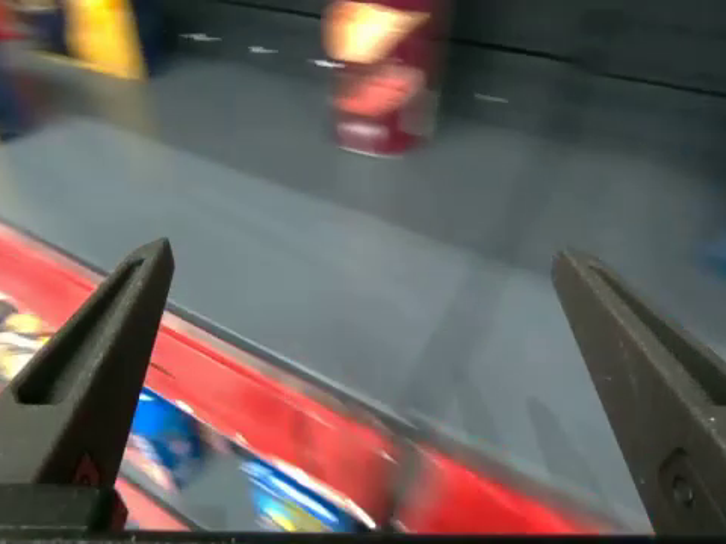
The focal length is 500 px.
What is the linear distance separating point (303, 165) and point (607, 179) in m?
0.225

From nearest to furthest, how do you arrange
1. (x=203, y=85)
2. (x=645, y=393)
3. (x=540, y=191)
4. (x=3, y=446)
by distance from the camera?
(x=3, y=446)
(x=645, y=393)
(x=540, y=191)
(x=203, y=85)

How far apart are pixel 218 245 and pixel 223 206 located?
0.132 ft

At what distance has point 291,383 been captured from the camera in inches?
9.87

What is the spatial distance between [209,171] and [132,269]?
0.890 feet

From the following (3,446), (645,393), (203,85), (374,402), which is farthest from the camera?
(203,85)

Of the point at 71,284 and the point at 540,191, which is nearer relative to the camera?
the point at 71,284

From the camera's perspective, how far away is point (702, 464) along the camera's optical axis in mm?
77

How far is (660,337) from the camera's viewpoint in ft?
0.314

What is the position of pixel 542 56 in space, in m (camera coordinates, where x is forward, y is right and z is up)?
(0.406, 0.143, 0.174)

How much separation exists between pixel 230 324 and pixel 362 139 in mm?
194

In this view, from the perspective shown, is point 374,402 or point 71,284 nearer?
point 374,402

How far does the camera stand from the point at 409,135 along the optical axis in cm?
39.1

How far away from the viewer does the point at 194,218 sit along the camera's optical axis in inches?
12.46

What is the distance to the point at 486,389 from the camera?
236mm

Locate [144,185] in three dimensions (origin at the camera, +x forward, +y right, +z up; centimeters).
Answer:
(34.2, -15.6, 6.2)

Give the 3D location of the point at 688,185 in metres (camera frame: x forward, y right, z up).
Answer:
(0.371, 0.234, 0.063)

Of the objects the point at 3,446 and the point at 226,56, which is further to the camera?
the point at 226,56

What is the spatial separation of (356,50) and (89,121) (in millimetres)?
239

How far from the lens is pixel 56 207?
1.047 feet

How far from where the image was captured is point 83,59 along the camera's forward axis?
1.583 ft

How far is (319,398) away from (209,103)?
312mm

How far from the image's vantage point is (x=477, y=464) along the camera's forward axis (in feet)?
0.731
